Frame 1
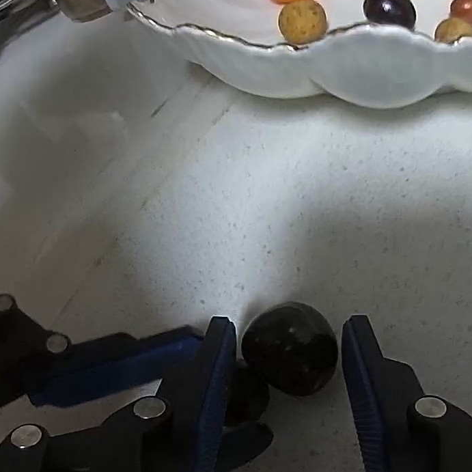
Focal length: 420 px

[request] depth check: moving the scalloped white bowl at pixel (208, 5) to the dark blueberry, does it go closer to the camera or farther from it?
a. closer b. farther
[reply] a.
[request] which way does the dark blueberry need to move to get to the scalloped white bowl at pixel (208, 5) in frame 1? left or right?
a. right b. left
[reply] b.
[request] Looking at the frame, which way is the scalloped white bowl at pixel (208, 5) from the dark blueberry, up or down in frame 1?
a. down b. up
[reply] b.
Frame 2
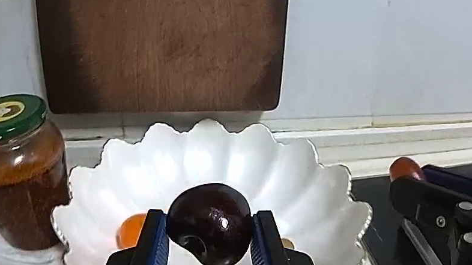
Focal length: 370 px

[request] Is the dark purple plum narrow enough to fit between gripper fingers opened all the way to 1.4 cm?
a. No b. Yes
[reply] a.
